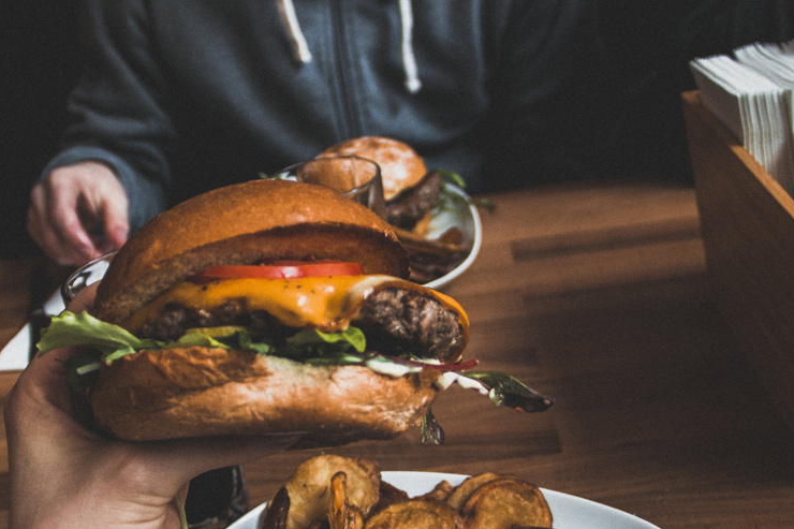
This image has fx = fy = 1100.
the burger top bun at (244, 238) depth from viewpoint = 375 mm
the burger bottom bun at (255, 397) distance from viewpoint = 356 mm
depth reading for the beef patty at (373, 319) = 372 mm
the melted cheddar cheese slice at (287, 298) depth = 355 mm
